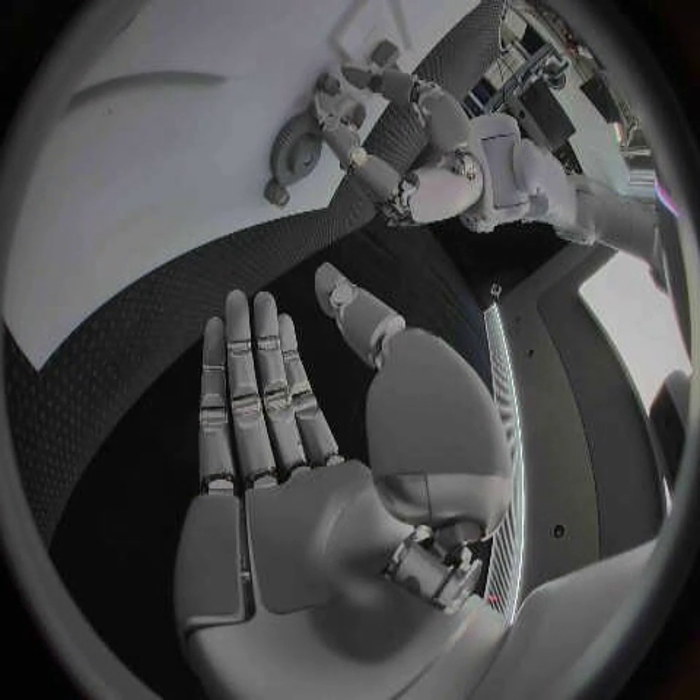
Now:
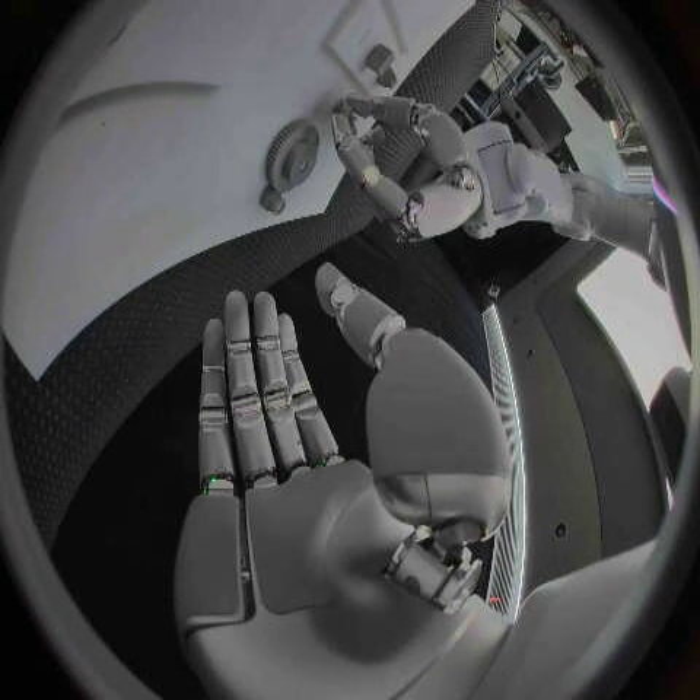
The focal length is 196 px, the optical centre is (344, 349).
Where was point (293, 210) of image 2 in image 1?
[297, 204]
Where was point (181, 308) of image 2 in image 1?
[184, 300]
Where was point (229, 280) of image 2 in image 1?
[232, 273]
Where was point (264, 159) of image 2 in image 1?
[269, 152]
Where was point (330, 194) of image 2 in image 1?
[333, 189]
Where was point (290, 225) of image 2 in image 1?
[293, 219]
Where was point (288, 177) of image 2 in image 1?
[292, 170]
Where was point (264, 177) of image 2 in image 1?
[269, 169]
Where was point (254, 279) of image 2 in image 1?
[257, 272]
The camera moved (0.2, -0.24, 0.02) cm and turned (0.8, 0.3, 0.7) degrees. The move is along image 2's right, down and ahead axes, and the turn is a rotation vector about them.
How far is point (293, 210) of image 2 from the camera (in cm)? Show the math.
Same point in image 1: (297, 204)
Lens distortion: too large to triangulate
Depth by eye ≈ 23.5 cm
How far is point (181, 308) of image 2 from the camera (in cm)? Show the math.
Same point in image 1: (184, 300)
Lens distortion: too large to triangulate
Depth by eye ≈ 16.5 cm
